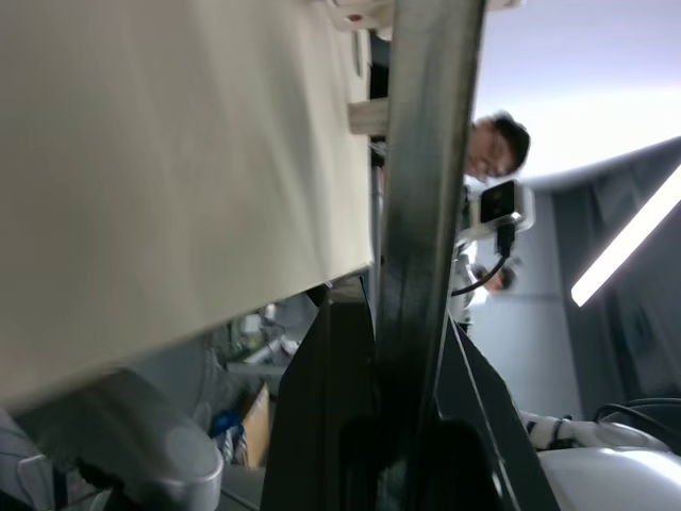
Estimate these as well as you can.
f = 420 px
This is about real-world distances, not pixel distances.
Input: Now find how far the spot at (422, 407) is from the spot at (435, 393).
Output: 0.3 cm
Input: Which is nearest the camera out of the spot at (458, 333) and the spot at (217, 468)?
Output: the spot at (458, 333)
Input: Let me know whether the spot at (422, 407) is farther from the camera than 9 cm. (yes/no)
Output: no
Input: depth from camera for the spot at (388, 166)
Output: 5.7 cm
